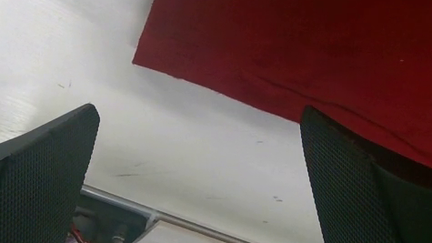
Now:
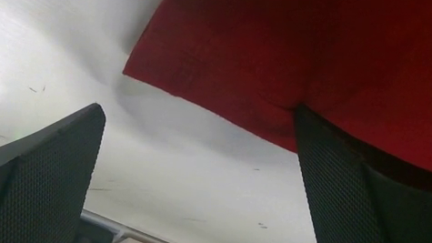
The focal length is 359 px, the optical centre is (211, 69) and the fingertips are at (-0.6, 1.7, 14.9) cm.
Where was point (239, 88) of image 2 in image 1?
[230, 65]
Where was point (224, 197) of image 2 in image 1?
[238, 172]
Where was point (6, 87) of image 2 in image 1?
[39, 86]
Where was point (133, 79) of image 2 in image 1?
[142, 66]
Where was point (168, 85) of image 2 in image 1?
[171, 68]
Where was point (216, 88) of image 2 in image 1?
[212, 67]
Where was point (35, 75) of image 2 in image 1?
[62, 72]
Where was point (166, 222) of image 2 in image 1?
[191, 202]
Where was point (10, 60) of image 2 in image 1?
[39, 62]
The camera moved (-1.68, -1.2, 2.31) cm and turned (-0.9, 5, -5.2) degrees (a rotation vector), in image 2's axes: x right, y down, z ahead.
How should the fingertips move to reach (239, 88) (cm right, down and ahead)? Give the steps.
In image 1: (230, 65)
Lens distortion: small
With the camera's turn undone = (230, 65) rotated by (0.9, -5, 5.2) degrees = (199, 60)
Shift in x = 199 - 239 = -40 px
Pixels from centre = 199 - 211 = -12 px
Depth = (focal length * move right - pixels from centre * move ahead) / shift = (359 * (-1.68) - (-12) * 2.31) / (-40) = (-603.12 - (-27.72)) / (-40) = -575.4 / (-40) = 14.4 cm
Right of the camera = (x - centre x) * depth / focal length = (239 - 211) * 14.4 / 359 = 1.1 cm
Down from the camera = (y - centre y) * depth / focal length = (88 - 69) * 14.4 / 359 = 0.8 cm
From the fingertips = (right, down, depth) - fingertips = (1.1, 0.8, 14.4) - (-0.6, 1.7, 14.9) = (1.7, -0.9, -0.5) cm
Between the fingers? yes
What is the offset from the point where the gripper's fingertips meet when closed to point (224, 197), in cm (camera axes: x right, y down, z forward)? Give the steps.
In image 1: (238, 172)
Lens distortion: small
With the camera's turn undone = (238, 172) rotated by (0.9, -5, 5.2) degrees = (197, 166)
Shift in y = 166 - 197 = -31 px
Pixels from centre = 166 - 69 = 97 px
Depth = (focal length * move down - pixels from centre * move ahead) / shift = (359 * (-1.2) - 97 * 2.31) / (-31) = (-430.8 - 224.07) / (-31) = -654.87 / (-31) = 21.1 cm
Right of the camera = (x - centre x) * depth / focal length = (224 - 211) * 21.1 / 359 = 0.8 cm
Down from the camera = (y - centre y) * depth / focal length = (197 - 69) * 21.1 / 359 = 7.5 cm
From the fingertips = (right, down, depth) - fingertips = (0.8, 7.5, 21.1) - (-0.6, 1.7, 14.9) = (1.4, 5.8, 6.2) cm
Between the fingers? no
